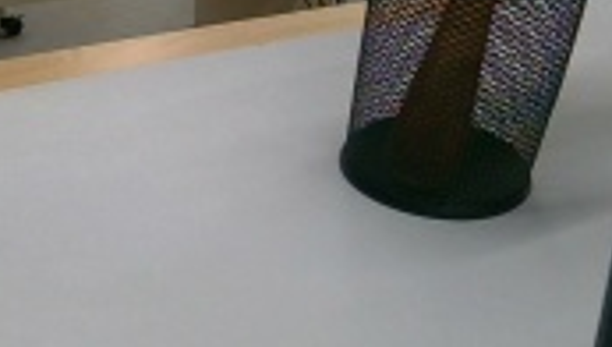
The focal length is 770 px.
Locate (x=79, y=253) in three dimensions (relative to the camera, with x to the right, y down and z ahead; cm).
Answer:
(-8.7, 3.1, 28.6)

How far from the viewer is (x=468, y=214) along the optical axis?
334 mm

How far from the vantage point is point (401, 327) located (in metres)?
0.270

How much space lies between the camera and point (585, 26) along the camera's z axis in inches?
22.08

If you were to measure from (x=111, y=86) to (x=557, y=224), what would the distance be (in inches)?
9.20

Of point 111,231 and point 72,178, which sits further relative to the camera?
point 72,178

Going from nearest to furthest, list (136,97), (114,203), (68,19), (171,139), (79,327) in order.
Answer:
(79,327), (114,203), (171,139), (136,97), (68,19)

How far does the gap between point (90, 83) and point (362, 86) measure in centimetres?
16.6

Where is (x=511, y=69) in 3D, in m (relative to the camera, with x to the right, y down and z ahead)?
(0.073, -0.038, 0.307)

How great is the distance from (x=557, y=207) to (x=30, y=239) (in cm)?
22.2

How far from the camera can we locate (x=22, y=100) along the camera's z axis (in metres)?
0.394

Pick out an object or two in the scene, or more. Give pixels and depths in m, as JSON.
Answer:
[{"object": "cup", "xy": [461, 79], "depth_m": 0.309}]

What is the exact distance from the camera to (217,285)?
0.914 feet

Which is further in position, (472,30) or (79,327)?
(472,30)

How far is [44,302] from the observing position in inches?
10.15

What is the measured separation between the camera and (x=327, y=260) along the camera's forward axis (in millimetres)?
300

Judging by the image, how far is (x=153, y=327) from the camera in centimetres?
25.4

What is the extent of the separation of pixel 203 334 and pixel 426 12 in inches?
5.68
